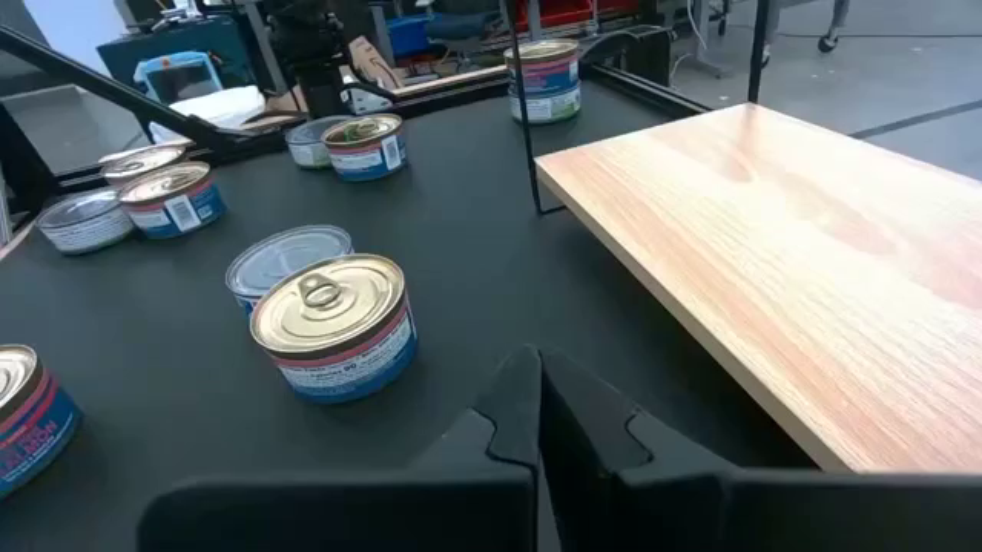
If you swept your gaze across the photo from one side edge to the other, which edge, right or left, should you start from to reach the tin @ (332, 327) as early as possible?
left
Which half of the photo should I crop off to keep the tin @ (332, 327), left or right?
right
